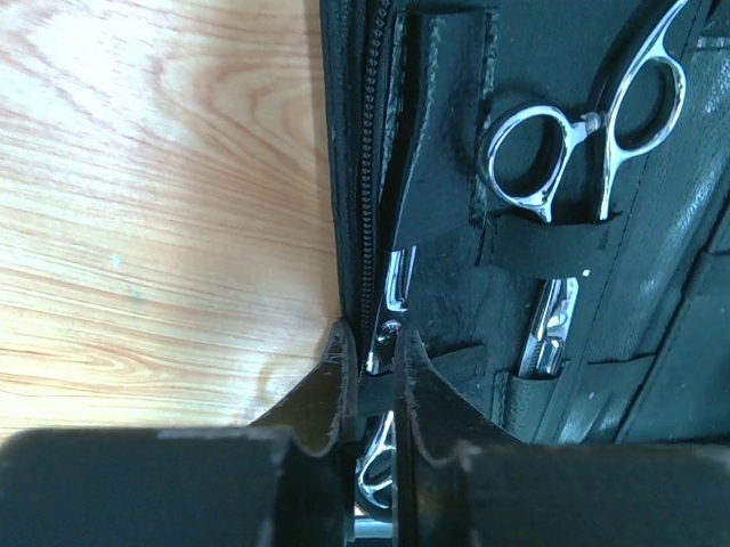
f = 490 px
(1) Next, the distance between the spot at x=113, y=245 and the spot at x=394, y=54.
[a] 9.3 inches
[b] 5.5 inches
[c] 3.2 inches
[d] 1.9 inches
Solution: c
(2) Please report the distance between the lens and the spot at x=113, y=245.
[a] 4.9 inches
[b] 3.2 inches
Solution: a
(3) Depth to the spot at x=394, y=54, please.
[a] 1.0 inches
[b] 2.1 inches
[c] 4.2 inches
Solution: c
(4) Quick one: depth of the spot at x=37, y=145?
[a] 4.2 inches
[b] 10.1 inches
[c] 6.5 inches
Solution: a
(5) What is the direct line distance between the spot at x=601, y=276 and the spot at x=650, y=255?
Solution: 0.7 inches.
